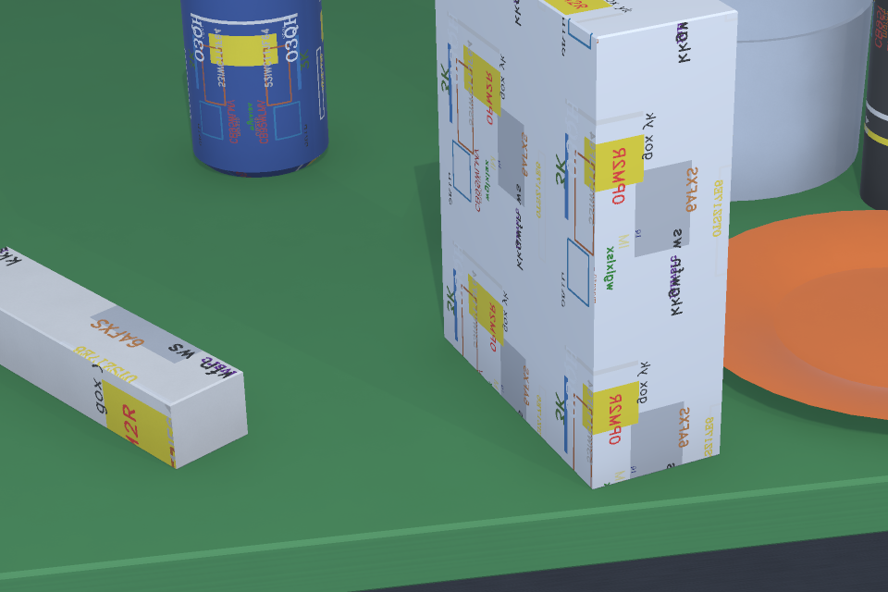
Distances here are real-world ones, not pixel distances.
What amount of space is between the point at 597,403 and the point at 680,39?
164 mm

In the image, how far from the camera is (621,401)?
36.90 inches

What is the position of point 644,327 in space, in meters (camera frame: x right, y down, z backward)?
(0.085, 0.014, -0.925)

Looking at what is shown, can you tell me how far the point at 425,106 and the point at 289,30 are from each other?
0.151m

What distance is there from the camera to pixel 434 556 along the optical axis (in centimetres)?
93.6

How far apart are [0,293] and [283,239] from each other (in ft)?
0.594

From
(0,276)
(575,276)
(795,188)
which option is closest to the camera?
(575,276)

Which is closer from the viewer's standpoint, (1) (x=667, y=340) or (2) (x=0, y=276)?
(1) (x=667, y=340)

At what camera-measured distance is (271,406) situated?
3.355ft

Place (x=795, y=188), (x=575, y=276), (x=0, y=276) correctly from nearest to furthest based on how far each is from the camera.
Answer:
1. (x=575, y=276)
2. (x=0, y=276)
3. (x=795, y=188)

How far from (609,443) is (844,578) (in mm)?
1559

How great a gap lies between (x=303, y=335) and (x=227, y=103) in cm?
20.0

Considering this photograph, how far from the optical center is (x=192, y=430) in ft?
3.194

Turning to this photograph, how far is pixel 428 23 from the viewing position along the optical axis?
1.467 m

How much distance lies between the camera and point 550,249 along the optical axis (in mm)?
937

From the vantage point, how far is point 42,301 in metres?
1.049

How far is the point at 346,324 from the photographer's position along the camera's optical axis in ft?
3.585

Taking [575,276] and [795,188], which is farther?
[795,188]

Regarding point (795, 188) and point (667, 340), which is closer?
point (667, 340)

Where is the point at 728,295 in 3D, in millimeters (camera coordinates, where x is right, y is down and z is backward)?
(142, 0, -1086)

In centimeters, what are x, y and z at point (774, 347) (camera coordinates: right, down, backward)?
(16.0, 2.5, -104.7)

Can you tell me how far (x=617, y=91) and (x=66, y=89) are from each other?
599 millimetres

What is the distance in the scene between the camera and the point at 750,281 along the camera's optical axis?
1.101 metres
